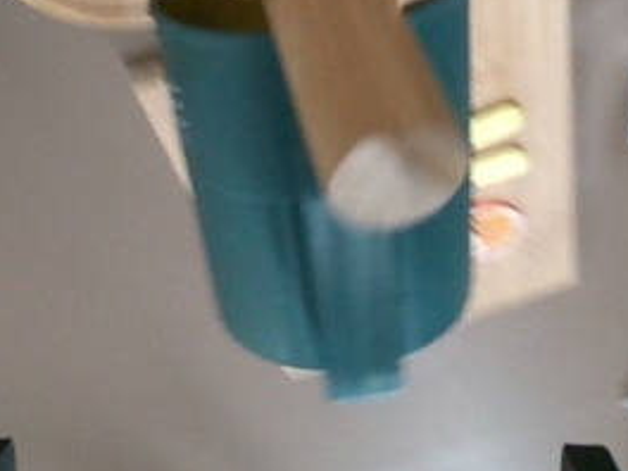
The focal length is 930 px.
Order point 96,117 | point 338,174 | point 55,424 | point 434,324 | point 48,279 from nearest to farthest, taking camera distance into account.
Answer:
1. point 338,174
2. point 434,324
3. point 96,117
4. point 48,279
5. point 55,424

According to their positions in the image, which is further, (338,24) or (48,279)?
(48,279)

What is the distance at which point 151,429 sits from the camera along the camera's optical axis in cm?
78.1

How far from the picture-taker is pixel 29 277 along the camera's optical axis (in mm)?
598

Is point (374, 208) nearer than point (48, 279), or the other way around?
point (374, 208)

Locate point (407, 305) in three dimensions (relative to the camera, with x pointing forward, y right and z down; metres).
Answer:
(0.196, 0.020, 0.014)

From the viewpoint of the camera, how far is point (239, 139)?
0.572 ft

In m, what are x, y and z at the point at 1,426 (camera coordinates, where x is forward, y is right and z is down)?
(0.727, -0.238, 0.144)

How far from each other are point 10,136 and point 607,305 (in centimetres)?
52.6

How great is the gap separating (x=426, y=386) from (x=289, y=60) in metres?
0.706

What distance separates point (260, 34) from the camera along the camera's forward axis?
166mm

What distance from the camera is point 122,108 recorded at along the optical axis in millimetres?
506

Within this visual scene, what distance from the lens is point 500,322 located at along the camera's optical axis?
0.780 metres

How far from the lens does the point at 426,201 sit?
154 millimetres

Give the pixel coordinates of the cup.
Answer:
(303, 198)

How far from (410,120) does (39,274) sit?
0.496 m

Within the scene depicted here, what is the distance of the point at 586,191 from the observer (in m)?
0.664

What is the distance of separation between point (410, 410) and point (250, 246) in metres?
0.701
